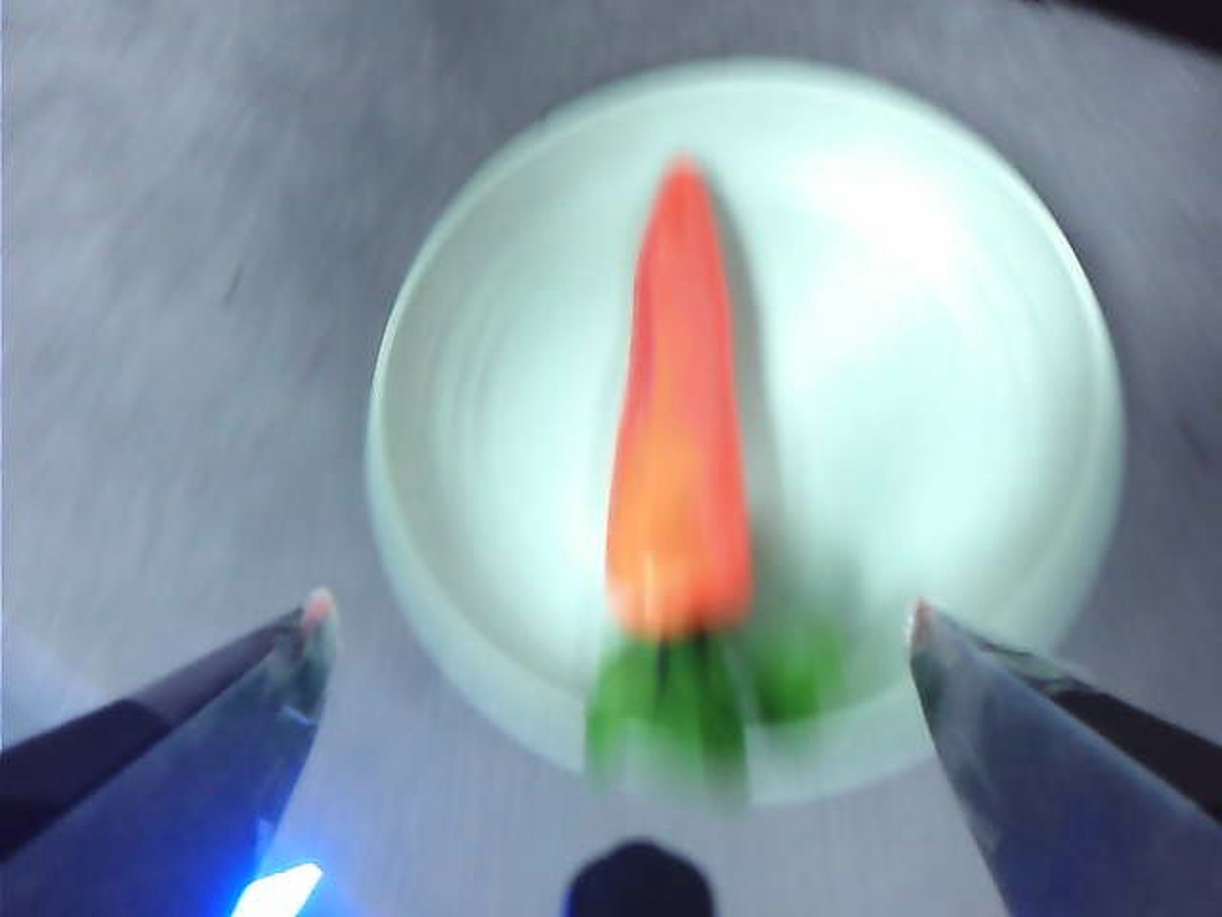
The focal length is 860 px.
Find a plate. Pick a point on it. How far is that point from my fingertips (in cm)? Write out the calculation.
Where the fingertips would meet: pixel (625, 622), depth ≈ 13.4 cm
Plate: pixel (930, 390), depth ≈ 24.0 cm
Ahead = object depth - fingertip depth = 24.0 - 13.4 = 10.6 cm
Right of the fingertips ≈ 8.5 cm
Down from the fingertips ≈ -4.4 cm
Total distance = √(ahead² + right² + down²) = √(10.6² + 8.5² + (-4.4)²) = 14.3 cm
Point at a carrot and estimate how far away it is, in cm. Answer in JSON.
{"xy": [676, 526], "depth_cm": 21.3}
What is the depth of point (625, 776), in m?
0.246
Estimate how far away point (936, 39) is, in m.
0.258
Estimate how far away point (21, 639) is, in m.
0.290
